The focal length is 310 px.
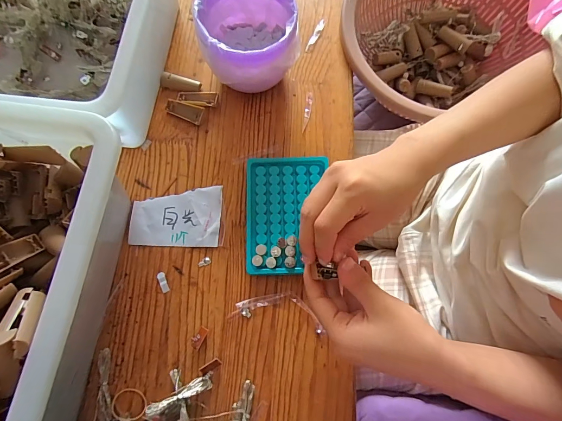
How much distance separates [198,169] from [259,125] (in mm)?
93

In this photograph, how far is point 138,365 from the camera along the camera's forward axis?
310mm

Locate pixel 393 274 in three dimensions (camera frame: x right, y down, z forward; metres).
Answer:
(0.140, 0.080, 0.389)

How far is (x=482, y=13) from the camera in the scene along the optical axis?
0.49 meters

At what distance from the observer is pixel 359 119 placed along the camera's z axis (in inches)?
20.49

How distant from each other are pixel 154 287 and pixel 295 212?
0.563ft

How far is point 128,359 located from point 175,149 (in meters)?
0.23

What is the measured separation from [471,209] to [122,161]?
0.40 m

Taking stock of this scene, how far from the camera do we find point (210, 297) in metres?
0.33

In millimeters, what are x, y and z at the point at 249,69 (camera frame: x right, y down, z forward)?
(-34, -152, 338)

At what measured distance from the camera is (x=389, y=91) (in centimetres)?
39.6

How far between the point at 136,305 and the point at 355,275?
230mm

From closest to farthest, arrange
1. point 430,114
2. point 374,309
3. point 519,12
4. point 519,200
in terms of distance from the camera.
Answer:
point 374,309 → point 519,200 → point 430,114 → point 519,12

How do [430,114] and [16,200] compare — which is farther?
[430,114]

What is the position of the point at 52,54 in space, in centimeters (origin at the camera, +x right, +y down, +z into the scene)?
(-28.4, -19.4, 38.7)

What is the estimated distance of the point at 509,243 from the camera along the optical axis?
0.957 feet

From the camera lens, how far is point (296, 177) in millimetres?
361

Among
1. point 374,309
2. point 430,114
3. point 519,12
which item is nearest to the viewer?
point 374,309

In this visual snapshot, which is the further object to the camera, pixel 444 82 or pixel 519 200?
pixel 444 82

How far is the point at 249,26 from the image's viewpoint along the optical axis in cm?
39.3

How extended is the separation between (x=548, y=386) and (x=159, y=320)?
34.4cm

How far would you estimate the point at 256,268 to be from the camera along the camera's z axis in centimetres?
32.8
